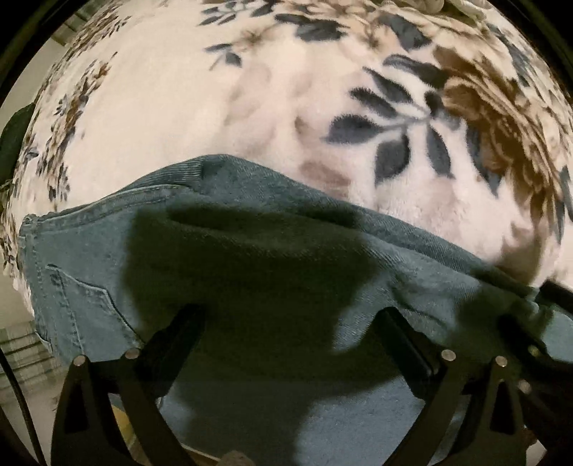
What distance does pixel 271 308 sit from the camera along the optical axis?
94mm

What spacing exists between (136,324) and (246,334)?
0.07 metres

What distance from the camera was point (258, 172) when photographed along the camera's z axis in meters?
0.09

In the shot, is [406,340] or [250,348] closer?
[406,340]

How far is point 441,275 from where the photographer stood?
0.08 metres

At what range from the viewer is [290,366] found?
9.5cm

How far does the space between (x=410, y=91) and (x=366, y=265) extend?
88mm

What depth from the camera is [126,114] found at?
0.09 m

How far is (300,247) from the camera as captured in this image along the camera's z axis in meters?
0.08

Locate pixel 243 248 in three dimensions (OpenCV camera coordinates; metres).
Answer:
(-0.017, 0.003, 0.086)

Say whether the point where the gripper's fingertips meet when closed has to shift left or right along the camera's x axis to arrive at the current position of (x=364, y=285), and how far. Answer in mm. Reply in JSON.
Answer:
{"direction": "right", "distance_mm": 34}

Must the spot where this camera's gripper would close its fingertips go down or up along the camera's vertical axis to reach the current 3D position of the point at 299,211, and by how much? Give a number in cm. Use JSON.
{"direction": "up", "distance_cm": 4.7}

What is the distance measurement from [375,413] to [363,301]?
0.08 metres

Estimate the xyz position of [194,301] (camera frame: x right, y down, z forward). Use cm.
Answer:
(-4.5, 2.9, 9.6)

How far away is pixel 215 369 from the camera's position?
0.10m

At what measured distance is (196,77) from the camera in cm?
8.7

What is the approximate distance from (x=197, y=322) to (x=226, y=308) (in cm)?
1.6

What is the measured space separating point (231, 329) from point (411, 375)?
0.277 feet

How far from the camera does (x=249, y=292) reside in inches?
3.72

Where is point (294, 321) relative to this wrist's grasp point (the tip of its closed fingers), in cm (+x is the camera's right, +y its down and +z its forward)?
(0.4, 0.1, -3.7)

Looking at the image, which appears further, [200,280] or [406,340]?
[200,280]

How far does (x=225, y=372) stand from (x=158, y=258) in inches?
2.69

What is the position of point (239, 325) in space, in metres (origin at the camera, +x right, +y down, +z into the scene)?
(-0.023, 0.040, 0.097)

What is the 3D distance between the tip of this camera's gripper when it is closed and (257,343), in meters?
0.04
